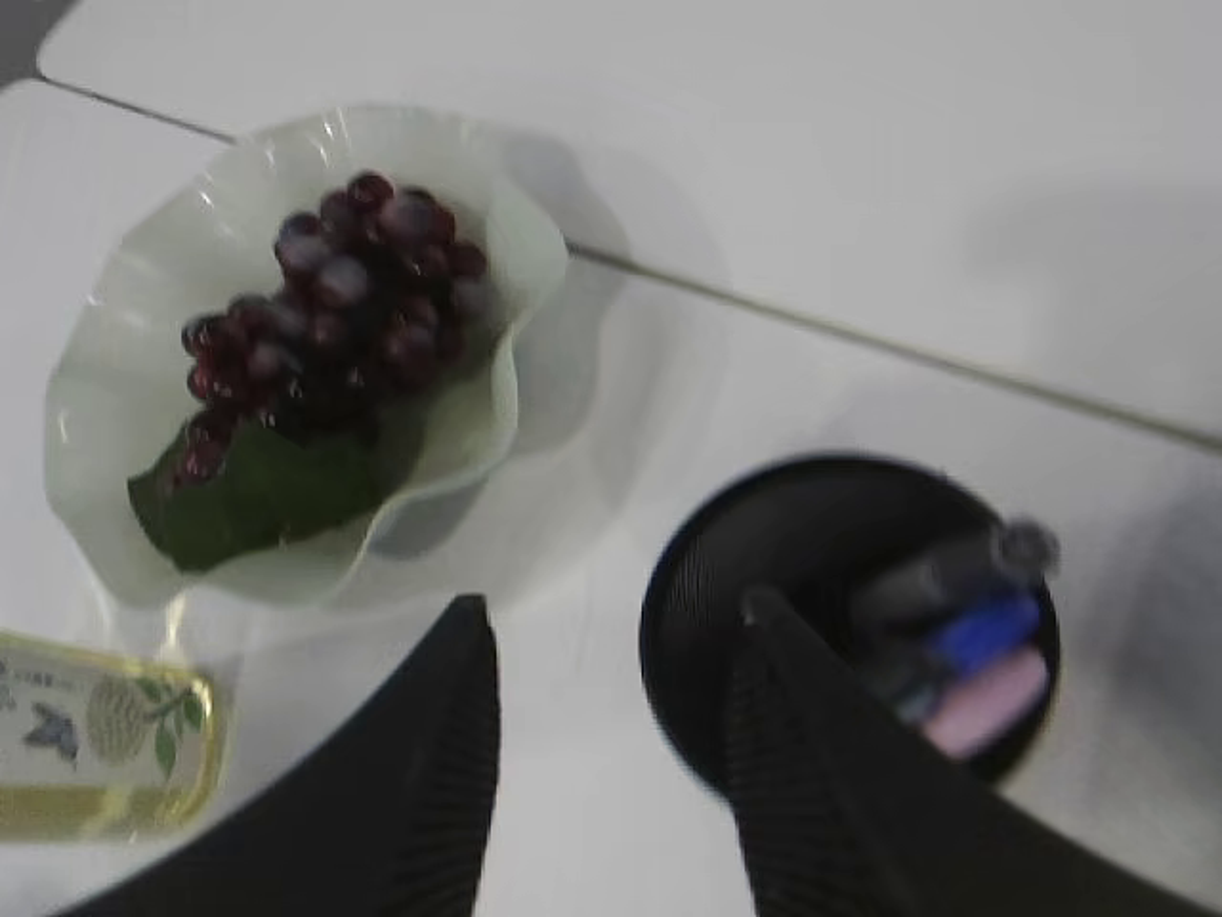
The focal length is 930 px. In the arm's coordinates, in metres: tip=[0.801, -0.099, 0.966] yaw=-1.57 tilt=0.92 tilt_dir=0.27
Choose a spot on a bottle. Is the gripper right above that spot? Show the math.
Bottle: at (107, 736)
Spot straight below the gripper: (799, 760)
Offset right in the picture: about -0.214 m
Offset up in the picture: about 0.014 m
Picture right, in the arm's axes = (cos(yaw), sin(yaw)) = (cos(-1.57), sin(-1.57)) = (0.001, -1.000)
Picture up, in the arm's axes = (-sin(yaw), cos(yaw)) = (1.000, 0.001)
Move = offset right * picture right + offset up * picture up = -0.214 * (0.001, -1.000) + 0.014 * (1.000, 0.001) = (0.014, 0.214) m
New position = tip + move = (0.801, -0.099) + (0.014, 0.214) = (0.815, 0.115) m
Length of the move = sqrt(0.014^2 + 0.214^2) = 0.214 m
Lined up (within 0.02 m)? 0.214 >= 0.02, so no
